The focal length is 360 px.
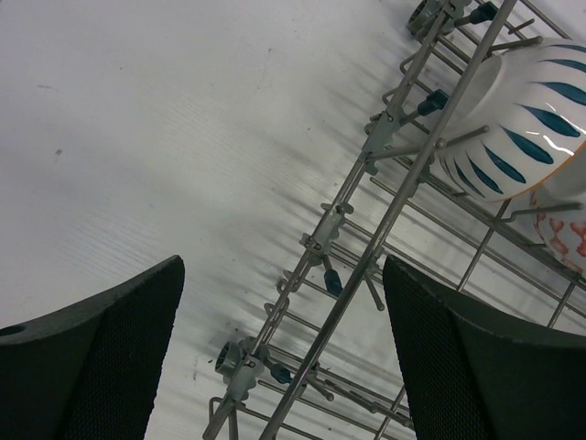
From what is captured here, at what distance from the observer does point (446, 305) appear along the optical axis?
86mm

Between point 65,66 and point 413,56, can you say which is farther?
point 413,56

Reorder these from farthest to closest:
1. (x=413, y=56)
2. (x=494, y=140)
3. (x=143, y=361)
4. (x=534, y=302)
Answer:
(x=534, y=302)
(x=413, y=56)
(x=494, y=140)
(x=143, y=361)

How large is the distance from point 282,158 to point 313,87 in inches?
2.56

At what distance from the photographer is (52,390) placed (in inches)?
2.62

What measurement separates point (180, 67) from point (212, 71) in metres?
0.025

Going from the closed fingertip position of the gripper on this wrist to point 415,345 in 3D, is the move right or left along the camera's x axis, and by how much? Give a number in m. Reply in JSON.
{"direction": "right", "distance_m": 0.038}

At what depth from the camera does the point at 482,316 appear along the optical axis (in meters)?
0.079

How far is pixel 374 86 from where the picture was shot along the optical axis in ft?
1.016

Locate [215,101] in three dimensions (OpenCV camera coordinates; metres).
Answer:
(-0.068, -0.098, 0.288)

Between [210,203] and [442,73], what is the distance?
9.30 inches

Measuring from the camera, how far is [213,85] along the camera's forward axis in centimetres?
28.6

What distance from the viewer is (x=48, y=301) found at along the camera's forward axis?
28.3 cm

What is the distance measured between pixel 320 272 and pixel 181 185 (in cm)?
14.0

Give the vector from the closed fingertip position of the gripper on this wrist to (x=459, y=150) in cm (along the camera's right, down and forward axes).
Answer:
(11.2, -7.1, 8.3)

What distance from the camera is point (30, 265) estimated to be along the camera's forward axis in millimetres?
278

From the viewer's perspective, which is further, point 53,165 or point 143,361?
point 53,165

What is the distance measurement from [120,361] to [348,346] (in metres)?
0.266

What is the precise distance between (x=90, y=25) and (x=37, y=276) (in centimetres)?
19.8

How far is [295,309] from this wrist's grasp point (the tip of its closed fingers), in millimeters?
179

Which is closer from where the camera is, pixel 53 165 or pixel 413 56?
pixel 53 165

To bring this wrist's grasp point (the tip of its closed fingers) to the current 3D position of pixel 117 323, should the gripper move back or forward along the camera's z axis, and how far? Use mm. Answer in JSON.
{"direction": "back", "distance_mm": 57}

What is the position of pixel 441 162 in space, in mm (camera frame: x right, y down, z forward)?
(106, -45, 264)

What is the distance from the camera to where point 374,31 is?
304 mm

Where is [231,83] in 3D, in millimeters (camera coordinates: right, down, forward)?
(-55, -113, 288)

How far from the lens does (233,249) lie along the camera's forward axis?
304 mm

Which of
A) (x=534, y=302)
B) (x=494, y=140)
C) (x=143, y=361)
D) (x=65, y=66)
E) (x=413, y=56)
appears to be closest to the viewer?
(x=143, y=361)
